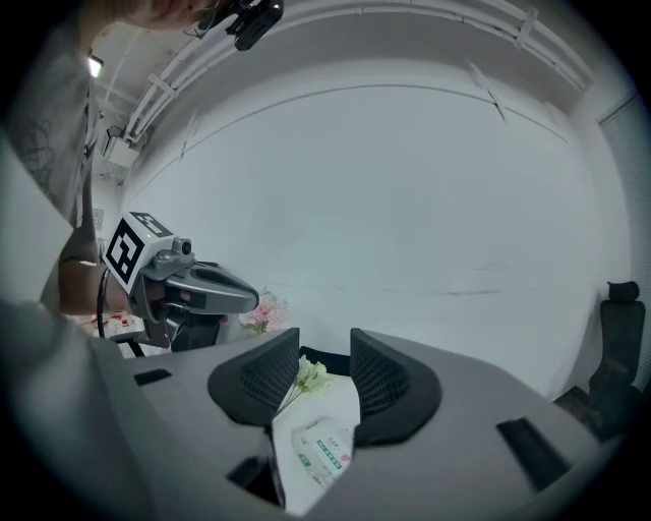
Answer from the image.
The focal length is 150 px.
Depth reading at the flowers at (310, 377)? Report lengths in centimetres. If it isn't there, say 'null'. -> 37.5 cm
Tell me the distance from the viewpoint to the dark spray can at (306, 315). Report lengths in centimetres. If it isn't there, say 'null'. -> null
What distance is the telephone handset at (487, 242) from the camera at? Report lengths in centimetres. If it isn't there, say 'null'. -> null
